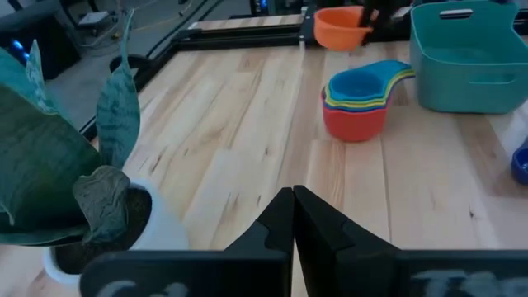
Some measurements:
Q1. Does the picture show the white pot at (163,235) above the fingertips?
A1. No.

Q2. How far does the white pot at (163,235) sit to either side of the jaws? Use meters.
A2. Roughly 0.099 m left.

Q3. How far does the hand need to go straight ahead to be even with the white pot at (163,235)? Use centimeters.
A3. Approx. 9.3 cm.

